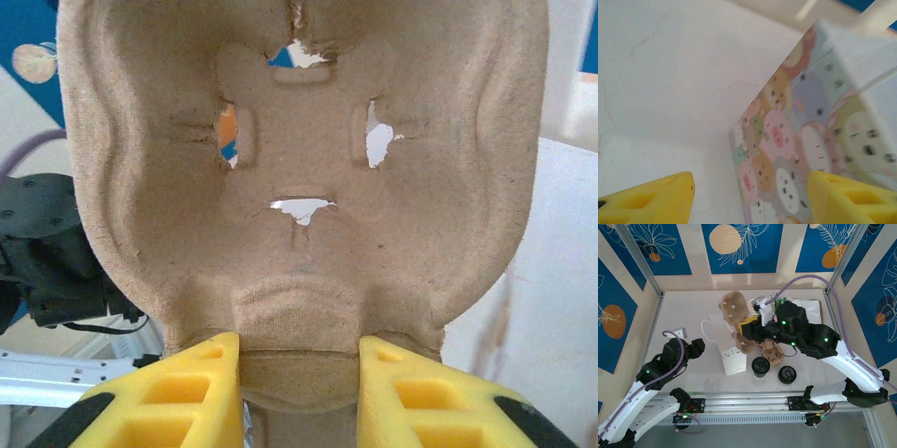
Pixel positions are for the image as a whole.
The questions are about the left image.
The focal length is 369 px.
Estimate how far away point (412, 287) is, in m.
0.09
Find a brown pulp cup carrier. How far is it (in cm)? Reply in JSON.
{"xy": [299, 158], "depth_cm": 11.9}
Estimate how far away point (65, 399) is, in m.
0.42
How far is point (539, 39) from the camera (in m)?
0.07
